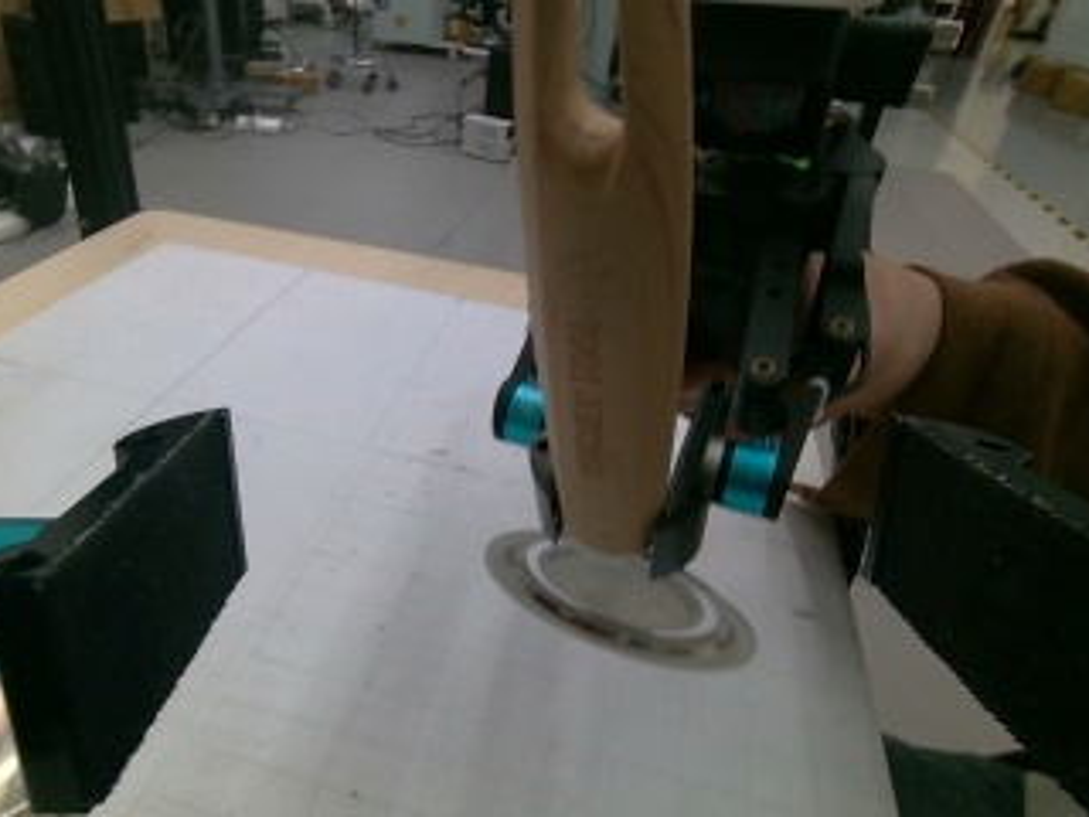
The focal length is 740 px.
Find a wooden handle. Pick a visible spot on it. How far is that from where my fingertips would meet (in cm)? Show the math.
Where the fingertips would meet: pixel (543, 457), depth ≈ 11.4 cm
Wooden handle: pixel (607, 168), depth ≈ 9.9 cm
Forward = object depth - fingertip depth = 9.9 - 11.4 = -1.5 cm
Right of the fingertips ≈ 0.7 cm
Down from the fingertips ≈ -4.0 cm
Distance = √(forward² + right² + down²) = √((-1.5)² + 0.7² + (-4.0)²) = 4.3 cm
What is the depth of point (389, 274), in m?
0.61
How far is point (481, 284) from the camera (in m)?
0.61
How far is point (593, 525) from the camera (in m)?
0.15
